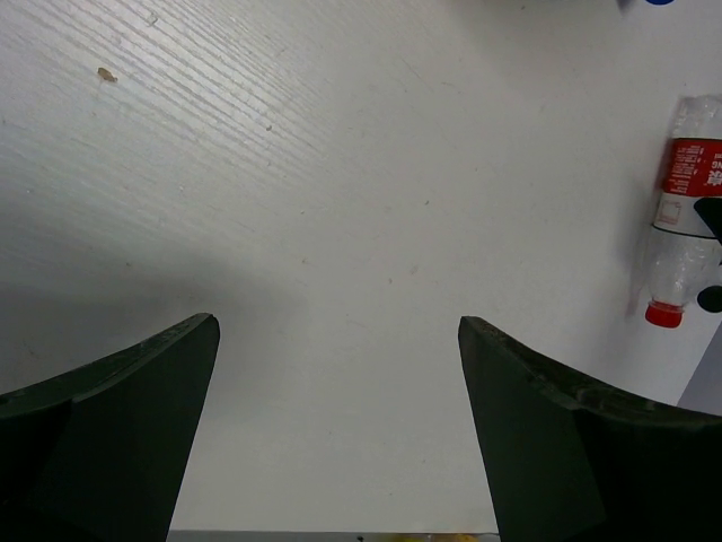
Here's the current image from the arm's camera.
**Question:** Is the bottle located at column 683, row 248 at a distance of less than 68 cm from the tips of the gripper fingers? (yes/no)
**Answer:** Yes.

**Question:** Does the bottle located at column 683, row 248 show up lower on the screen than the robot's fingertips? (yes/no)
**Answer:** No.

